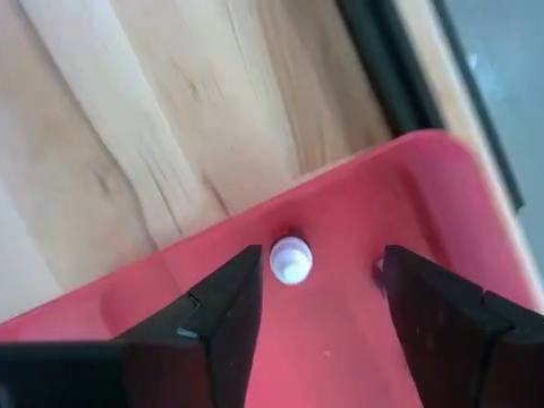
Input: What's the depth to the small white-capped bottle? I need it in inches. A rough figure will do.
Output: Approximately 6 inches.
Input: Is the small white-capped bottle to the gripper's left or to its right?
Output: Hmm, left.
